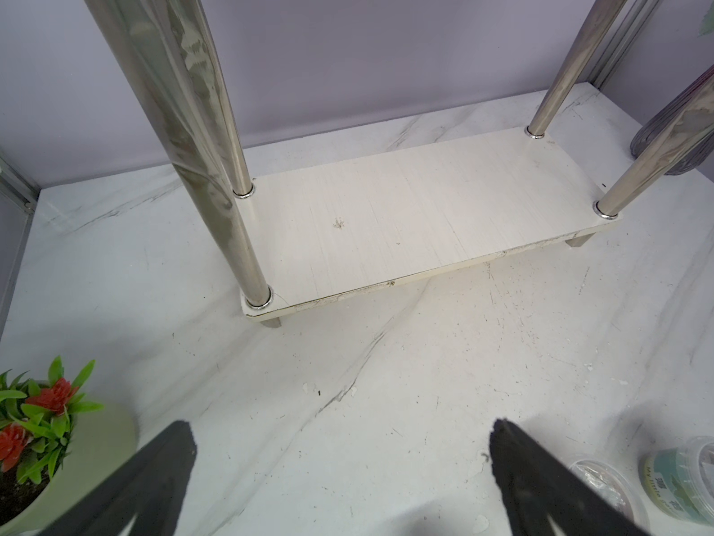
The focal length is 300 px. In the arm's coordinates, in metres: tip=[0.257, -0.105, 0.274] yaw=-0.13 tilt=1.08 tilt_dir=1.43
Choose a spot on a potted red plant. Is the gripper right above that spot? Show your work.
Potted red plant: at (2, 434)
Going straight down, the gripper lands at: (343, 477)
Error right in the picture: about -0.239 m
Error up in the picture: about 0.020 m
Picture right, in the arm's axes = (cos(yaw), sin(yaw)) = (cos(-0.13), sin(-0.13)) = (0.992, -0.130)
Picture up, in the arm's axes = (-sin(yaw), cos(yaw)) = (0.130, 0.992)
Move = error right * picture right + error up * picture up = -0.239 * (0.992, -0.130) + 0.020 * (0.130, 0.992) = (-0.234, 0.051) m
Goal = tip + move = (0.257, -0.105) + (-0.234, 0.051) = (0.023, -0.054) m
Length of the move = sqrt((-0.234)^2 + 0.051^2) = 0.239 m
Lined up (within 0.02 m)? 0.239 >= 0.02, so no
